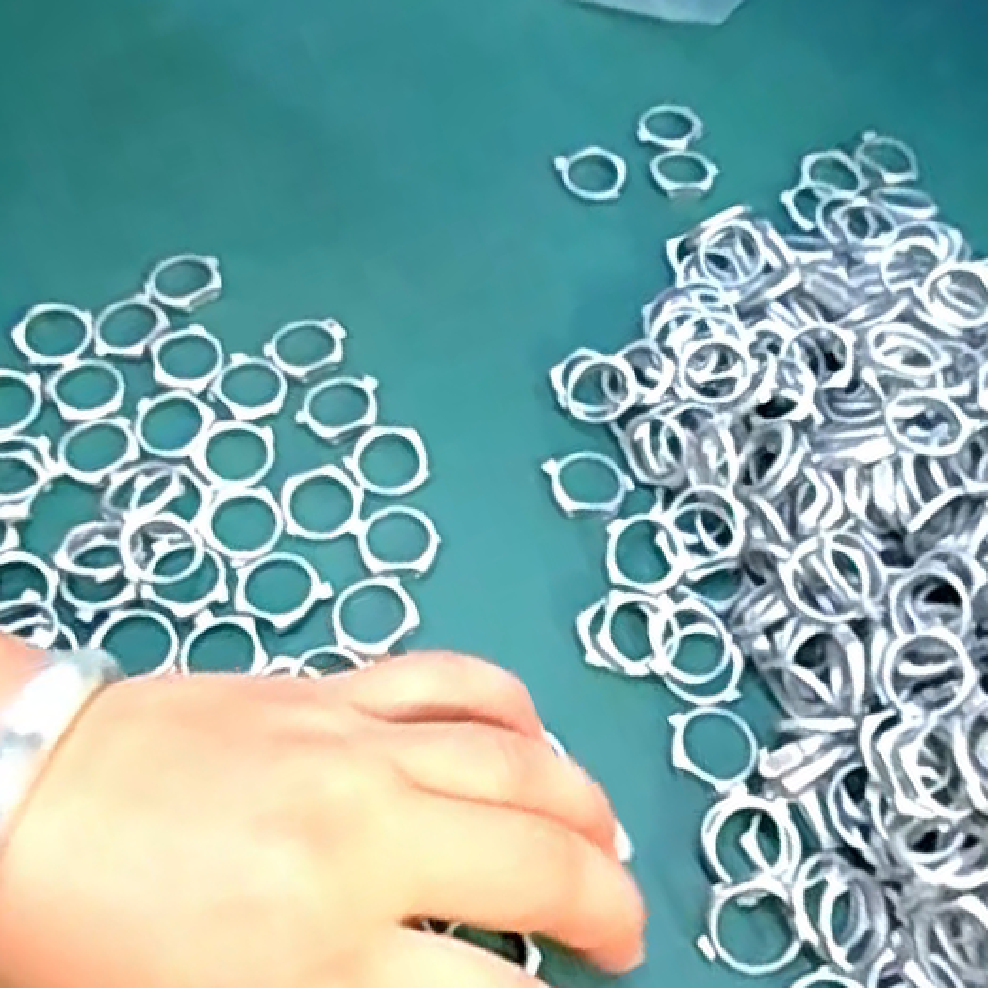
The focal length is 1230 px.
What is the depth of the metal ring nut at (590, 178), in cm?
41.4
